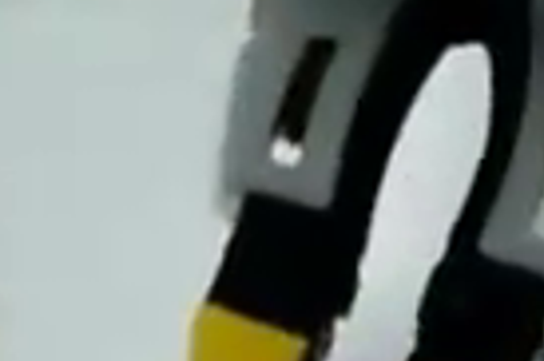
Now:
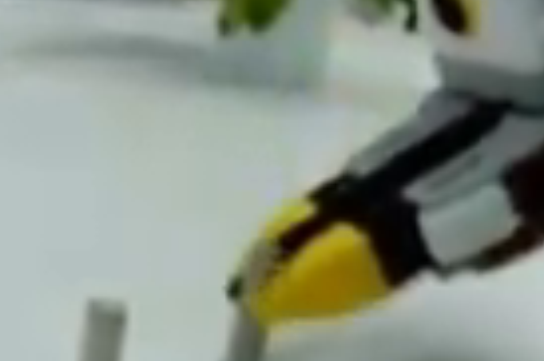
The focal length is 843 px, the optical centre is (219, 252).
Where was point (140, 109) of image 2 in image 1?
out of view
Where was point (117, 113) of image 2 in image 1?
out of view
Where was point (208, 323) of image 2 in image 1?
out of view
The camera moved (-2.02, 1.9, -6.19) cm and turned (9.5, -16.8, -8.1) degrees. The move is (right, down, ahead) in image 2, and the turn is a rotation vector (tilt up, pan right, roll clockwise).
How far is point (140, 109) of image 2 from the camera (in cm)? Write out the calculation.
In image 1: out of view, so can't triangulate
Depth by eye ≈ 74.9 cm
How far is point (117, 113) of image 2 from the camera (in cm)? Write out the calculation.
In image 1: out of view, so can't triangulate
Depth by eye ≈ 72.3 cm
